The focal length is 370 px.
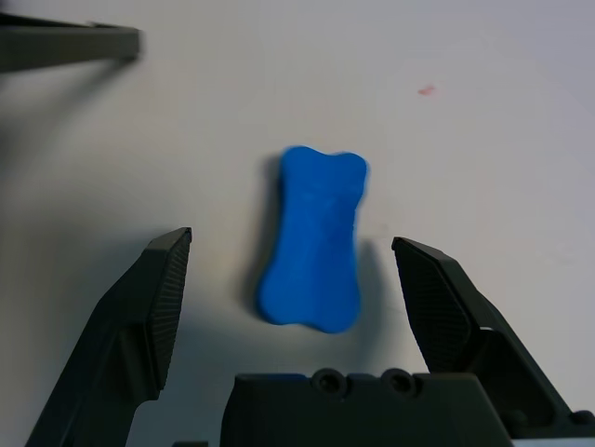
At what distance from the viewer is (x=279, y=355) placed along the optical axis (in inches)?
5.99

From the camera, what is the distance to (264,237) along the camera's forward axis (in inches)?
6.35

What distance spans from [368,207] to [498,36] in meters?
0.120

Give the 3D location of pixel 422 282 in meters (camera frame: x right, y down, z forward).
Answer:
(0.040, 0.018, 0.113)

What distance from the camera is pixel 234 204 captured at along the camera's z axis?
163mm

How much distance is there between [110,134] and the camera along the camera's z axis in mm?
164

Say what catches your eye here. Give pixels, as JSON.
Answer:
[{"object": "eraser", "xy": [311, 241]}]

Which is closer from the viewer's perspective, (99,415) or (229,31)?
(99,415)

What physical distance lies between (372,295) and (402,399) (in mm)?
99

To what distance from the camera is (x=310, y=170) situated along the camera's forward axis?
0.519 feet

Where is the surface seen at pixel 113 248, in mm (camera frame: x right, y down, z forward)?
(-76, 11, 155)

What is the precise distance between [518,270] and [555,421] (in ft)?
0.371

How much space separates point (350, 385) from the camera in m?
0.065

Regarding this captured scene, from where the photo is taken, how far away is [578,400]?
0.154 meters

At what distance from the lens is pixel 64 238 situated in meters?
0.154

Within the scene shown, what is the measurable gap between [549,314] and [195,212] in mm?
164
